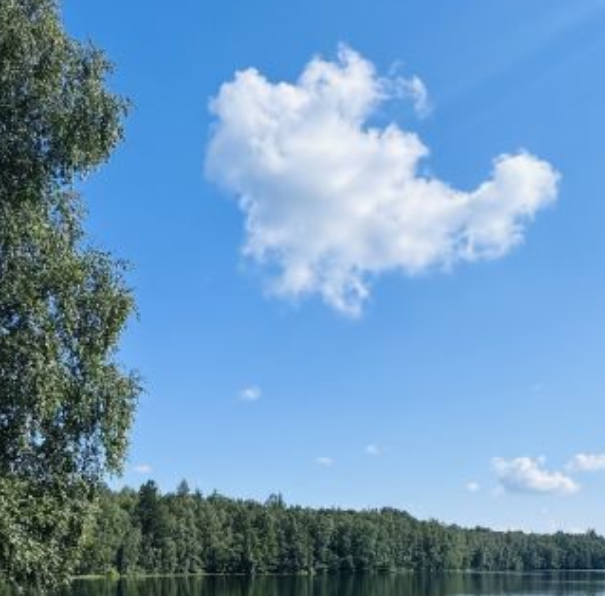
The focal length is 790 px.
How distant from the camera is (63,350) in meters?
19.9

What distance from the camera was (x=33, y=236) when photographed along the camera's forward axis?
19.5m

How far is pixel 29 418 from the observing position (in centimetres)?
1904

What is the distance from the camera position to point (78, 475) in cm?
2013

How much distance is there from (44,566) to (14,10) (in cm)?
1454

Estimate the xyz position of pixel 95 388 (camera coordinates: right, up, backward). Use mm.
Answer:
(-5373, -2352, -20077)

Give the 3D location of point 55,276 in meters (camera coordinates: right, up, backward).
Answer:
(-6.19, 0.52, -19.49)

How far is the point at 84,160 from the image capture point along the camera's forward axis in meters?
21.4

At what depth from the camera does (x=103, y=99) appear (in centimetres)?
2159

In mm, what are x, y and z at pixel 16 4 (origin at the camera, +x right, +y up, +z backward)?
(-7643, 7728, -21034)

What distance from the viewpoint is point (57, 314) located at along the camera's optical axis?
65.2 ft

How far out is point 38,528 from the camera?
19.5 metres

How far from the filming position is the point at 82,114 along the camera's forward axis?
69.7 ft
